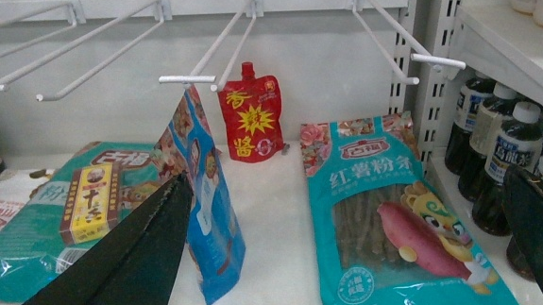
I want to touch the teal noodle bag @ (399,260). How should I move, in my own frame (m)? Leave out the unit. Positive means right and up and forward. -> 0.093, -0.293, 0.198
